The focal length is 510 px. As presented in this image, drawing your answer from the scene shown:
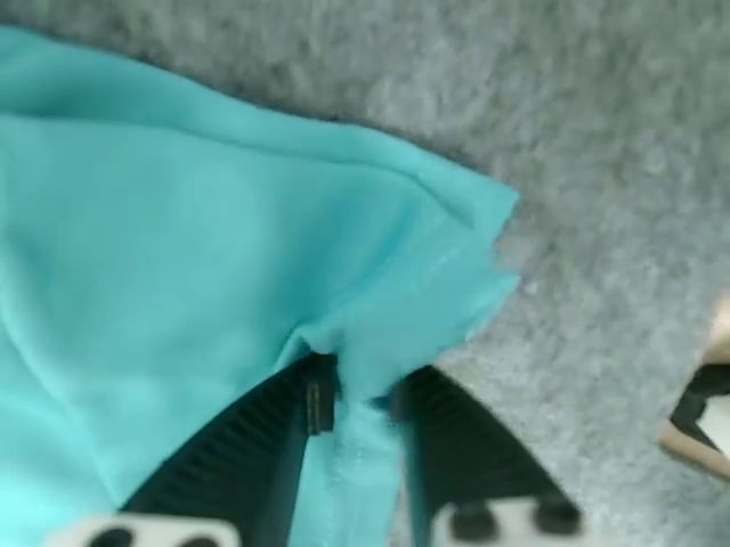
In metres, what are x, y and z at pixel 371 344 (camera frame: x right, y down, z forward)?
(0.002, 0.015, 0.111)

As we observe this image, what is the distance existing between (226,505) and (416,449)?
3.4 cm

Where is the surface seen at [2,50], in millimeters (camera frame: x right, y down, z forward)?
(-59, -37, 84)

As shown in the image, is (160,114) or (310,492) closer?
(160,114)

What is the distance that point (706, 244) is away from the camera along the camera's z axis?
4.27 inches

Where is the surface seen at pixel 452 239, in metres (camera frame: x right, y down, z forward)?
(0.017, -0.007, 0.100)

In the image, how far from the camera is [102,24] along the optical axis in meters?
0.08

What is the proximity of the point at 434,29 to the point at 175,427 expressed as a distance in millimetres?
102

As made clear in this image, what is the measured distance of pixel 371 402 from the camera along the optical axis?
0.12 m

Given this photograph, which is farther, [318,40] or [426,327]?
[426,327]

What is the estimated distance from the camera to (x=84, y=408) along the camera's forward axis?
4.57 inches

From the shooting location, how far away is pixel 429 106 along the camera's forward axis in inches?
3.66

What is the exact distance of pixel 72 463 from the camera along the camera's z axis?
4.89 inches

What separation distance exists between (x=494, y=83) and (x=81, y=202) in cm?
7.7

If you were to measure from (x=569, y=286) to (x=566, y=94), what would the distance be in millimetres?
41

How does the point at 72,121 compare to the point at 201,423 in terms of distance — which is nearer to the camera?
the point at 72,121

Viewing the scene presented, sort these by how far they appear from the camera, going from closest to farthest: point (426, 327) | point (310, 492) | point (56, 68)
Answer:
point (56, 68)
point (426, 327)
point (310, 492)

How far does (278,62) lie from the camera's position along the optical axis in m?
0.09

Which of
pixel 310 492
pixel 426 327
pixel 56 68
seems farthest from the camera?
pixel 310 492

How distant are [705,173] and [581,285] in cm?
3.2

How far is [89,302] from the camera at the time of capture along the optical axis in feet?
0.34

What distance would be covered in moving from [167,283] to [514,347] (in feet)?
0.26

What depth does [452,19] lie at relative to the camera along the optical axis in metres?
0.09
